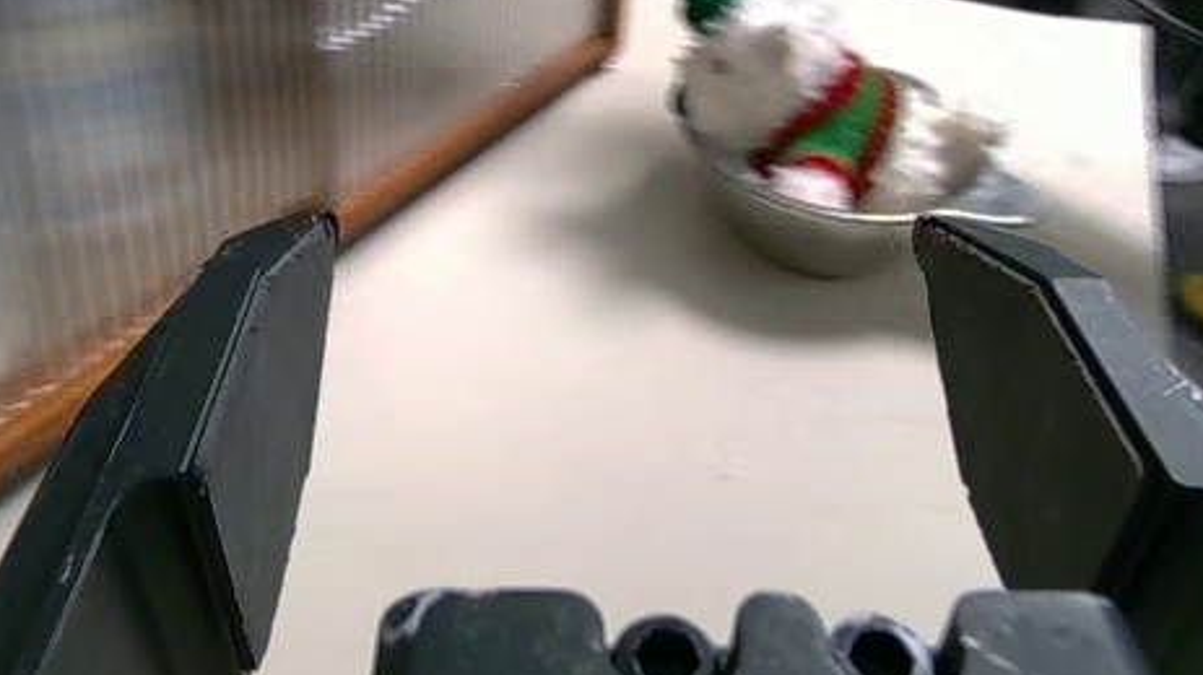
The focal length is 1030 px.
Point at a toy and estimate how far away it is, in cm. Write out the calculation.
Pixel: (824, 125)
Endpoints: (684, 10), (951, 194)
Size in the image = sqrt((951 - 684)^2 + (194 - 10)^2) = 324 px
True size: about 12.3 cm
Distance = focal length * true size / size in the image = 1030 * 12.3 / 324 = 39.1 cm
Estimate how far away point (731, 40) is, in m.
0.377
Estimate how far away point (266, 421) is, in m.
0.082
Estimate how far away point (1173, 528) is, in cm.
6.9
